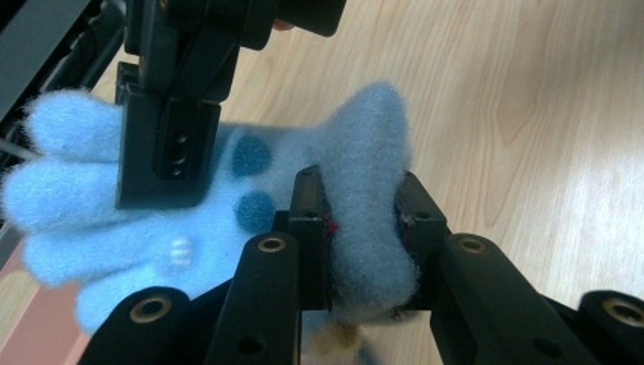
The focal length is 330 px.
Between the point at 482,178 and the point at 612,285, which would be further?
the point at 482,178

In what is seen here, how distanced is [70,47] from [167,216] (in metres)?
1.976

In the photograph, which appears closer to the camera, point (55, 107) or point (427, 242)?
point (427, 242)

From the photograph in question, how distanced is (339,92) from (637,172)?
0.204 meters

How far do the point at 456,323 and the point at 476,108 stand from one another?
0.210 m

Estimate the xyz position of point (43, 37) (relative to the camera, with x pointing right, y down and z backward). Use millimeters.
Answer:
(-1064, -555, -1250)

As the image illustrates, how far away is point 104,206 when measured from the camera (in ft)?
0.348

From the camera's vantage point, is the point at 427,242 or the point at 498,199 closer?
the point at 427,242

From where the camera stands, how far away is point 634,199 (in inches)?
7.20

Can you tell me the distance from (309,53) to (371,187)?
26.4cm

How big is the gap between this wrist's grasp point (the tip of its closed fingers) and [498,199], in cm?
13.8

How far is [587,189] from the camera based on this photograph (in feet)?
0.631

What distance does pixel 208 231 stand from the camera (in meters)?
0.117

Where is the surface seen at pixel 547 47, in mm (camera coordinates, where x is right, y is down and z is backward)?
(162, -97, -235)

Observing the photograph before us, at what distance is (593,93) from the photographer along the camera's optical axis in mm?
212

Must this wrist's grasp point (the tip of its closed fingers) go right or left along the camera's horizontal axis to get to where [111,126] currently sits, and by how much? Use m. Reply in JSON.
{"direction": "left", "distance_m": 0.074}

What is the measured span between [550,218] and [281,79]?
242 millimetres

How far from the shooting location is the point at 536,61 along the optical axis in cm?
23.4

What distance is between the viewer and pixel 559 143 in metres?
0.207

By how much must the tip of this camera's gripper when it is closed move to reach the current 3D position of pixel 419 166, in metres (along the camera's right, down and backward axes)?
(0.060, -0.019, -0.119)

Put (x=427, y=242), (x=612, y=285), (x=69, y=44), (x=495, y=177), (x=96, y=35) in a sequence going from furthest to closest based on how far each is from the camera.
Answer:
(x=96, y=35) → (x=69, y=44) → (x=495, y=177) → (x=612, y=285) → (x=427, y=242)

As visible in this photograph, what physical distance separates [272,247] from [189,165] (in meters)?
0.047

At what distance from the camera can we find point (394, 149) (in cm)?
9.3

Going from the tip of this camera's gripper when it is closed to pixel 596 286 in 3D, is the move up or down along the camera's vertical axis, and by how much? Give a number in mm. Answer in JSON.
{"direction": "down", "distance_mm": 48}

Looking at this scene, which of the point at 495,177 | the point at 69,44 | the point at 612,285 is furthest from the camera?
the point at 69,44

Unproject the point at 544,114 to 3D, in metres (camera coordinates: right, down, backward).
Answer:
(0.148, -0.045, -0.217)

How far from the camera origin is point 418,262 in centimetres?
7.2
